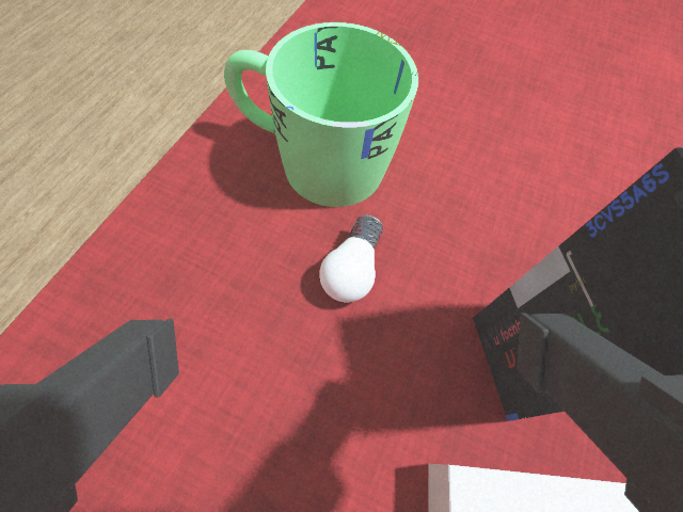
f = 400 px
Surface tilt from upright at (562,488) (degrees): 90
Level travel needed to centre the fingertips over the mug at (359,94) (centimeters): 14.3
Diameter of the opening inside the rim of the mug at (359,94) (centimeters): 7.1
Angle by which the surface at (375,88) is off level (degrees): 86
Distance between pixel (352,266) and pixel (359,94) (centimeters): 12.0
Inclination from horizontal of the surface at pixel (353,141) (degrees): 89
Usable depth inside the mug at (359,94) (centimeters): 7.1
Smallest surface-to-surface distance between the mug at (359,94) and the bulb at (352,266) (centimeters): 1.7
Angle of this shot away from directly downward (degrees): 27
